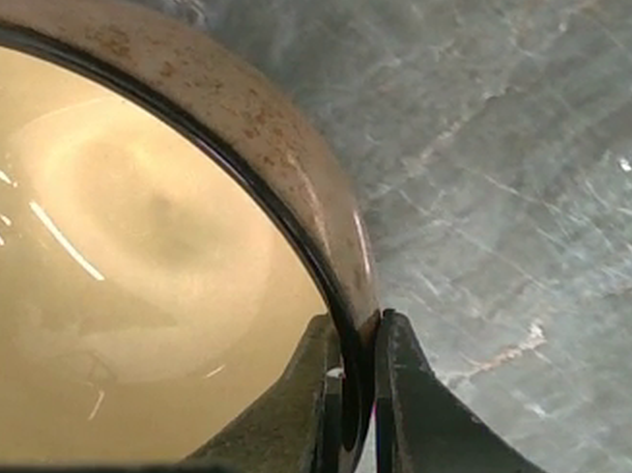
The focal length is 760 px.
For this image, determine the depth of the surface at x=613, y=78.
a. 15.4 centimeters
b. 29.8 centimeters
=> a.
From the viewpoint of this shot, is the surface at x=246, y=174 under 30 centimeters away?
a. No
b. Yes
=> b.
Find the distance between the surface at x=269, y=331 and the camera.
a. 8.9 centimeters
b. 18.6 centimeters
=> b.
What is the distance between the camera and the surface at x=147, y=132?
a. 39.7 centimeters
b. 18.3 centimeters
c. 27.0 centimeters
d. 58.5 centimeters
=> b.
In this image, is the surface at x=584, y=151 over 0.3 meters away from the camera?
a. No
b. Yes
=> a.
